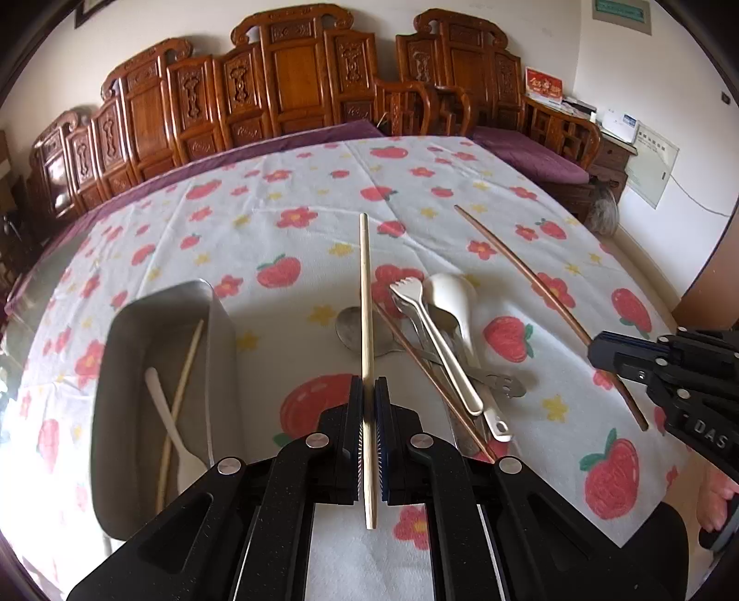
1. Which has the larger depth value, the spot at pixel [528, 136] or the spot at pixel [452, 187]? Format: JSON
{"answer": "spot at pixel [528, 136]"}
2. So how far away from us is the spot at pixel [514, 112] in this picture, in m? Format: JSON
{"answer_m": 1.080}
3. Could you work out the distance between the spot at pixel [514, 112] and the spot at pixel [310, 199], in m? Format: JSON
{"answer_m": 1.425}
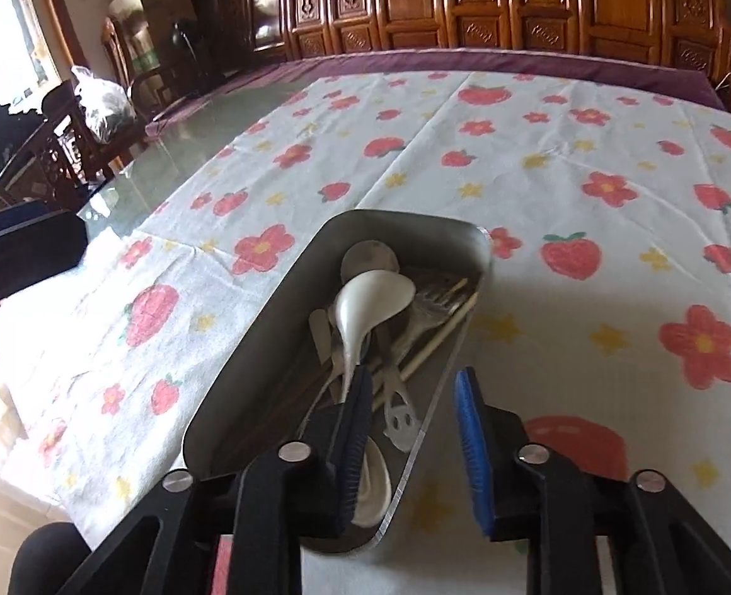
4. Which has the larger depth value, the spot at pixel [708, 72] or the spot at pixel [709, 208]? Format: JSON
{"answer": "spot at pixel [708, 72]"}
5. So how far away from us is the spot at pixel [314, 300] in this picture, in m? Format: JSON
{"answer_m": 0.279}
6. Could you work out the distance between the spot at pixel [568, 453] and the spot at pixel [370, 229], in m? Format: JSON
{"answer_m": 0.202}
